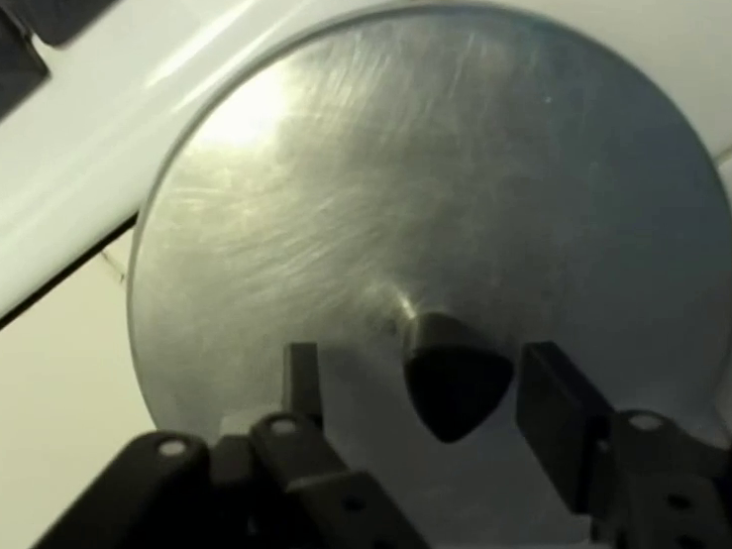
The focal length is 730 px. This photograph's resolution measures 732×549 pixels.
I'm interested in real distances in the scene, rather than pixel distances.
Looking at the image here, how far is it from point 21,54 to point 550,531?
19.3 cm

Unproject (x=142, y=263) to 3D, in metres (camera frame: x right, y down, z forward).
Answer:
(-0.057, -0.003, 0.181)

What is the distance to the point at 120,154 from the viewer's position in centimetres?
19.9

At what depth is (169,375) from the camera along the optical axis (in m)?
0.188

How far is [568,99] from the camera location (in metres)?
0.177

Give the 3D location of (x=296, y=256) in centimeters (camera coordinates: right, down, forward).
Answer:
(-1.8, -0.5, 18.1)

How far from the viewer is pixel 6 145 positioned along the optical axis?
197mm

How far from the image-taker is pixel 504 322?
185 mm

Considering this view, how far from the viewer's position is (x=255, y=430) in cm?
12.2

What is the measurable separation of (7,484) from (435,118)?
0.568 feet

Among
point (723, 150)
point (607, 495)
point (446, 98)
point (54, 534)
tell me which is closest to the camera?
point (54, 534)

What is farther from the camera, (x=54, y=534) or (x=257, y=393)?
(x=257, y=393)

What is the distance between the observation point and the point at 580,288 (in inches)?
7.36

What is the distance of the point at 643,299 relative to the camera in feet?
0.620

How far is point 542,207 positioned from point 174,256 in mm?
92

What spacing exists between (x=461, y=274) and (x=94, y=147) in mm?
106

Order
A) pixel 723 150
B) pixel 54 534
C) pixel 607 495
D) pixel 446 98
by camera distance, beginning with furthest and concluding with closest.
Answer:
pixel 723 150 > pixel 446 98 > pixel 607 495 > pixel 54 534

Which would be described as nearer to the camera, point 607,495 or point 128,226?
point 607,495

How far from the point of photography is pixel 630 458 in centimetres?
11.7

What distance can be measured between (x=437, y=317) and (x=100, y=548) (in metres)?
0.101

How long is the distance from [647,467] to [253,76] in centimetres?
12.0

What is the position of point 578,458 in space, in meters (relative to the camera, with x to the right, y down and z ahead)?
(0.039, 0.034, 0.138)

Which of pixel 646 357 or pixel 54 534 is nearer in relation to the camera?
pixel 54 534
